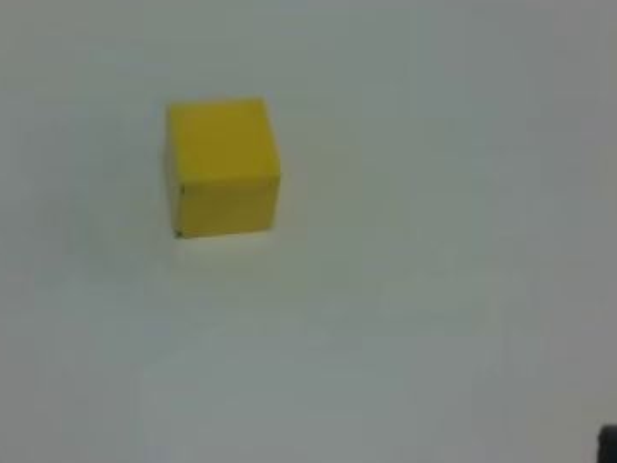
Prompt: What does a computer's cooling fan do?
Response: It moves air through the computer to carry heat away from its parts.

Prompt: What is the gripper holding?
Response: Nothing that can be seen.

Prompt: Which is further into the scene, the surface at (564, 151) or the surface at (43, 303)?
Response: surface at (564, 151)

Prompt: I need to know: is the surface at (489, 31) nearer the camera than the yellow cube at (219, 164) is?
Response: No

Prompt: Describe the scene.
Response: A single yellow cube sits on a plain, pale grey-white surface, left of centre and towards the top. The rest of the surface is mostly empty. A small part of something black shows at the bottom right edge.

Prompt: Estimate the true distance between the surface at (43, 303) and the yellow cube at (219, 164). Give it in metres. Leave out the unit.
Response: 0.087

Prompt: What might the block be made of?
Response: It could be painted wood or plastic, but the photo doesn't make it certain.

